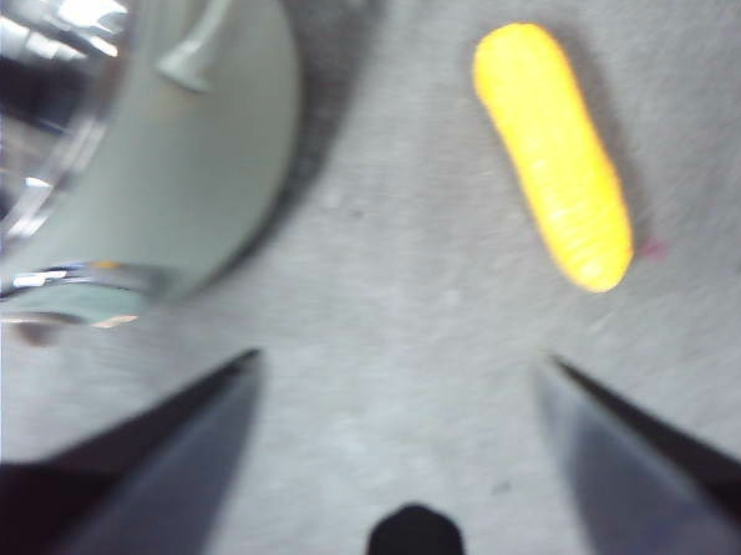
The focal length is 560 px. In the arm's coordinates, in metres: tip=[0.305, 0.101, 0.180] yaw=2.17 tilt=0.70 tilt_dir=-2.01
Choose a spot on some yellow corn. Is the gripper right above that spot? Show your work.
Yellow corn: pixel (527, 87)
Spot straight below the gripper: (542, 385)
Offset right in the image ≈ 0.006 m (measured parallel to the ground, though from here the point appears left of the landing spot)
Offset up in the image ≈ 0.136 m
Image right, in the arm's axes = (cos(yaw), sin(yaw)) = (cos(2.17), sin(2.17)) = (-0.564, 0.826)
Image up, in the arm's axes = (-sin(yaw), cos(yaw)) = (-0.826, -0.564)
Move = offset right × image right + offset up × image up = 0.006 × (-0.564, 0.826) + 0.136 × (-0.826, -0.564) = (-0.116, -0.072) m
Goal = tip + move = (0.305, 0.101) + (-0.116, -0.072) = (0.189, 0.029) m
Distance to move = √((-0.116)² + (-0.072)²) = 0.137 m
Lined up (within 0.02 m)? 0.137 ≥ 0.02, so no
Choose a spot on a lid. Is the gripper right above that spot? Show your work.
Lid: pixel (67, 6)
Spot straight below the gripper: (542, 385)
Offset right in the image ≈ -0.240 m
Offset up in the image ≈ 0.205 m
Image right, in the arm's axes = (cos(yaw), sin(yaw)) = (cos(2.17), sin(2.17)) = (-0.564, 0.826)
Image up, in the arm's axes = (-sin(yaw), cos(yaw)) = (-0.826, -0.564)
Move = offset right × image right + offset up × image up = -0.240 × (-0.564, 0.826) + 0.205 × (-0.826, -0.564) = (-0.034, -0.314) m
Goal = tip + move = (0.305, 0.101) + (-0.034, -0.314) = (0.271, -0.213) m
Distance to move = √((-0.034)² + (-0.314)²) = 0.316 m
Lined up (within 0.02 m)? 0.316 ≥ 0.02, so no
